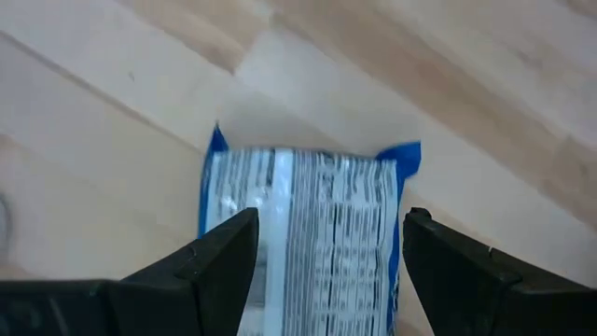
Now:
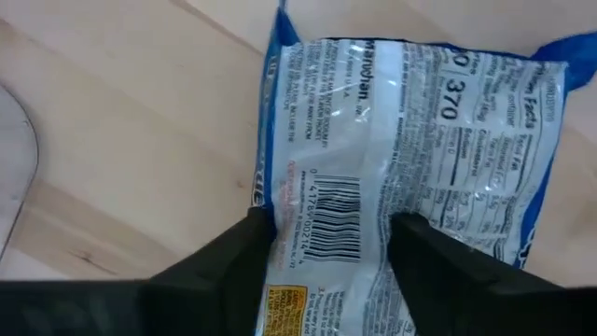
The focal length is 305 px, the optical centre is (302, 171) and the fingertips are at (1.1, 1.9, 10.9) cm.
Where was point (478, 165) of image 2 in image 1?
[350, 228]
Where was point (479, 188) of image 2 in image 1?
[353, 244]
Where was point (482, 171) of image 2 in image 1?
[353, 232]
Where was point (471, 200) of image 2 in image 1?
[349, 253]
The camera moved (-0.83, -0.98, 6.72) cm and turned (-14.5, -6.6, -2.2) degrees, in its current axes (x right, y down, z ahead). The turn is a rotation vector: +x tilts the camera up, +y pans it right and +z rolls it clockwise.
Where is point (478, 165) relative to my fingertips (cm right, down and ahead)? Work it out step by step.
In image 1: (350, 228)
Lens distortion: small
Without the rotation = (350, 228) rotated by (14.5, 6.6, 2.2) degrees = (385, 153)
Disparity in x = 385 - 478 = -93 px
Pixels from centre = 385 - 302 = 83 px
Depth = (focal length * move right - pixels from centre * move ahead) / disparity = (305 * (-0.83) - 83 * 6.72) / (-93) = (-253.15 - 557.76) / (-93) = -810.91 / (-93) = 8.7 cm
Right of the camera = (x - centre x) * depth / focal length = (478 - 302) * 8.7 / 305 = 5.0 cm
Down from the camera = (y - centre y) * depth / focal length = (165 - 171) * 8.7 / 305 = -0.2 cm
From the fingertips = (right, down, depth) - fingertips = (5.0, -0.2, 8.7) - (1.1, 1.9, 10.9) = (3.9, -2.1, -2.2) cm
Between the fingers? no
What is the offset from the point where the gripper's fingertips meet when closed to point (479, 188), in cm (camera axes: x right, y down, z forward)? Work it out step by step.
In image 1: (353, 244)
Lens distortion: small
Without the rotation = (353, 244) rotated by (14.5, 6.6, 2.2) degrees = (387, 169)
Disparity in x = 387 - 479 = -92 px
Pixels from centre = 387 - 302 = 85 px
Depth = (focal length * move right - pixels from centre * move ahead) / disparity = (305 * (-0.83) - 85 * 6.72) / (-92) = (-253.15 - 571.2) / (-92) = -824.35 / (-92) = 9.0 cm
Right of the camera = (x - centre x) * depth / focal length = (479 - 302) * 9.0 / 305 = 5.2 cm
Down from the camera = (y - centre y) * depth / focal length = (188 - 171) * 9.0 / 305 = 0.5 cm
From the fingertips = (right, down, depth) - fingertips = (5.2, 0.5, 9.0) - (1.1, 1.9, 10.9) = (4.1, -1.4, -1.9) cm
Between the fingers? no
